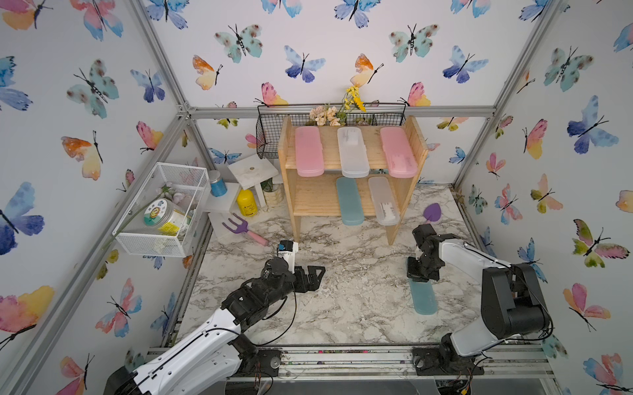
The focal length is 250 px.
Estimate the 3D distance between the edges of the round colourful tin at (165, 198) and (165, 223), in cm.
6.8
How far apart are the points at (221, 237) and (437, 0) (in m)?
1.103
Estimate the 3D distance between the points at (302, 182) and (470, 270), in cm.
62.1
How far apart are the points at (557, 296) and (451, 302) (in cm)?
28.7
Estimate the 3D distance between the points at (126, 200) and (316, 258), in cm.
62.9
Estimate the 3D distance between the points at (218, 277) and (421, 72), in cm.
105.2
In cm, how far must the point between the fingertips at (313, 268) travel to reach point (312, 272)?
9.9
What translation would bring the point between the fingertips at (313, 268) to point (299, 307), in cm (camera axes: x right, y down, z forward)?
-5.3, 15.5, 8.7
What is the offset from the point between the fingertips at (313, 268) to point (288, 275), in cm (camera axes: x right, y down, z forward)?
-4.8, -2.7, -18.3
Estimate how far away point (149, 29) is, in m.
0.743
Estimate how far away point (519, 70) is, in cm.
82.9
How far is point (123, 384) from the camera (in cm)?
40.8
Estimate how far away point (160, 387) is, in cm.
41.7
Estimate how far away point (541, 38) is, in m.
0.757
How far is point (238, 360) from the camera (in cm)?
62.1
